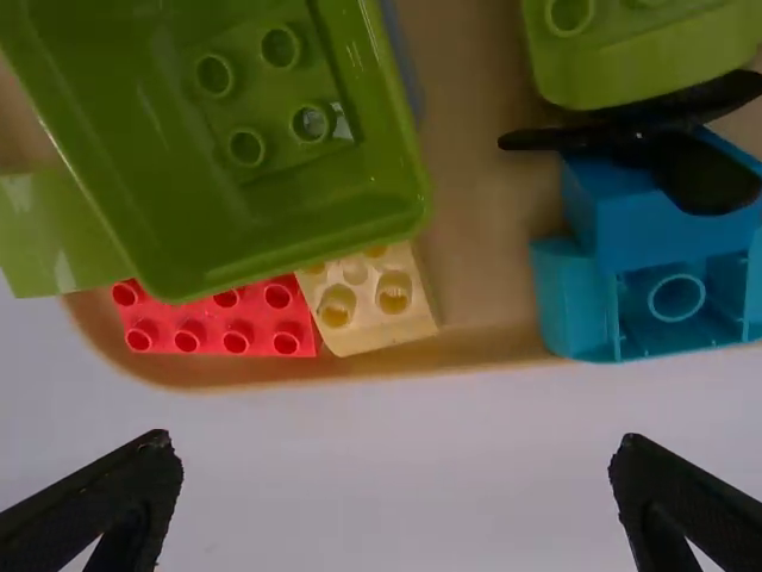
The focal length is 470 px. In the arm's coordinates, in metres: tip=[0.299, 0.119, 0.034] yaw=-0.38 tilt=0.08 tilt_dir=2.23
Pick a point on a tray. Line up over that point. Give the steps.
Tray: at (475, 348)
Spot straight below the gripper: (404, 345)
Gap right in the image: about 0.023 m
Gap up in the image: about -0.007 m
Image right, in the arm's axes = (cos(yaw), sin(yaw)) = (cos(-0.38), sin(-0.38)) = (0.929, -0.371)
Image up, in the arm's axes = (-sin(yaw), cos(yaw)) = (0.371, 0.929)
Move = gap right * image right + gap up * image up = 0.023 * (0.929, -0.371) + (-0.007) * (0.371, 0.929) = (0.019, -0.015) m
Target = tip + move = (0.299, 0.119) + (0.019, -0.015) = (0.318, 0.104) m
Length of the move = sqrt(0.019^2 + (-0.015)^2) = 0.024 m
Lined up already (within 0.02 m)? 0.024 >= 0.02, so no
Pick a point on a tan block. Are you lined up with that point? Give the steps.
Tan block: at (370, 298)
Spot straight below the gripper: (404, 345)
Gap right in the image: about -0.009 m
Gap up in the image: about 0.016 m
Image right, in the arm's axes = (cos(yaw), sin(yaw)) = (cos(-0.38), sin(-0.38)) = (0.929, -0.371)
Image up, in the arm's axes = (-sin(yaw), cos(yaw)) = (0.371, 0.929)
Move = gap right * image right + gap up * image up = -0.009 * (0.929, -0.371) + 0.016 * (0.371, 0.929) = (-0.002, 0.018) m
Target = tip + move = (0.299, 0.119) + (-0.002, 0.018) = (0.297, 0.137) m
Length of the move = sqrt((-0.002)^2 + 0.018^2) = 0.018 m
Lined up (within 0.02 m)? 0.018 < 0.02, so yes
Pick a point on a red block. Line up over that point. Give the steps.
Red block: at (216, 325)
Spot straight below the gripper: (404, 345)
Gap right in the image: about -0.059 m
Gap up in the image: about 0.001 m
Image right, in the arm's axes = (cos(yaw), sin(yaw)) = (cos(-0.38), sin(-0.38)) = (0.929, -0.371)
Image up, in the arm's axes = (-sin(yaw), cos(yaw)) = (0.371, 0.929)
Move = gap right * image right + gap up * image up = -0.059 * (0.929, -0.371) + 0.001 * (0.371, 0.929) = (-0.054, 0.023) m
Target = tip + move = (0.299, 0.119) + (-0.054, 0.023) = (0.245, 0.142) m
Length of the move = sqrt((-0.054)^2 + 0.023^2) = 0.059 m
Lined up already (within 0.02 m)? 0.059 >= 0.02, so no
